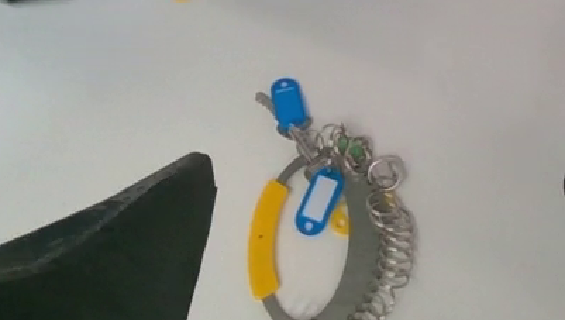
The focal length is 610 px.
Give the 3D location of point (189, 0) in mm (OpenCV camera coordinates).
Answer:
(-79, -139, 540)

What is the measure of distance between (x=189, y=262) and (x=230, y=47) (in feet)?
1.274

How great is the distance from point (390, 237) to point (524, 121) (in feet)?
0.435

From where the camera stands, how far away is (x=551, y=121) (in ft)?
1.383

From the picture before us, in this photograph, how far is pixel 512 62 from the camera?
17.73 inches

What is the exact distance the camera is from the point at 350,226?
0.418 meters

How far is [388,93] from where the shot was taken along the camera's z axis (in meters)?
0.460

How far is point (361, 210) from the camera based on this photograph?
1.382 ft

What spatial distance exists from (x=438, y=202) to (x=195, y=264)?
11.74 inches

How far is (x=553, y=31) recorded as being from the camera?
0.455 m

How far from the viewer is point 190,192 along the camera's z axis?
0.453 feet

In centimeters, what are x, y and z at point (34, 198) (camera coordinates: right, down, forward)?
(-17.4, 2.5, 48.1)

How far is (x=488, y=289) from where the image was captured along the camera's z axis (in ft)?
1.253

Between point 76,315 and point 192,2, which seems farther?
point 192,2

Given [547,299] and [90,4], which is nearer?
[547,299]

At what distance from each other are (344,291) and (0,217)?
0.833ft

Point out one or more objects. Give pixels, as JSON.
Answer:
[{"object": "keyring", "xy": [357, 281]}]
